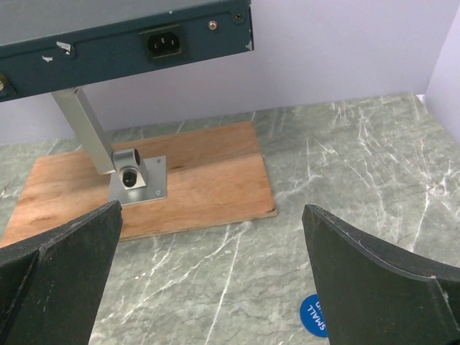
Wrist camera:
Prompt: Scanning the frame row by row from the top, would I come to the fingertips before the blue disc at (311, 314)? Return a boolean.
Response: True.

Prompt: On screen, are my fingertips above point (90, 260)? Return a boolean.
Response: True.

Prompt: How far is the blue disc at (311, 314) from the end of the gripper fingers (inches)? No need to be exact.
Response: I'd put it at 12 in.

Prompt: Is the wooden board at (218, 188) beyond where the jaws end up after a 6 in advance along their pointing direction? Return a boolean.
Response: true

